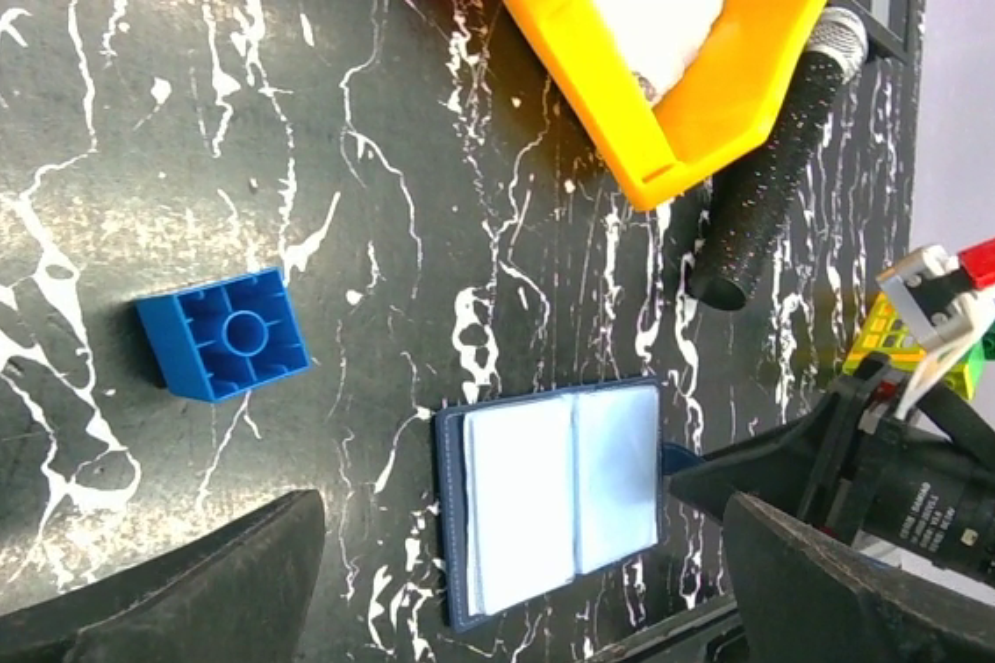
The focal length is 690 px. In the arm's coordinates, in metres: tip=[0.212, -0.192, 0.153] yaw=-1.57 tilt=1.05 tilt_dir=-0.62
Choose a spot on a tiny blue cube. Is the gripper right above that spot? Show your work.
Tiny blue cube: at (225, 337)
Going straight down, the gripper lands at: (249, 449)
Gap right in the picture: about -0.020 m
Gap up in the picture: about 0.039 m
Picture right, in the arm's axes = (cos(yaw), sin(yaw)) = (cos(-1.57), sin(-1.57)) = (0.001, -1.000)
Picture up, in the arm's axes = (-sin(yaw), cos(yaw)) = (1.000, 0.001)
Move = gap right * picture right + gap up * picture up = -0.020 * (0.001, -1.000) + 0.039 * (1.000, 0.001) = (0.039, 0.020) m
Target = tip + move = (0.212, -0.192) + (0.039, 0.020) = (0.251, -0.172) m
Length of the move = sqrt(0.039^2 + 0.020^2) = 0.044 m
Lined up (within 0.02 m)? 0.044 >= 0.02, so no
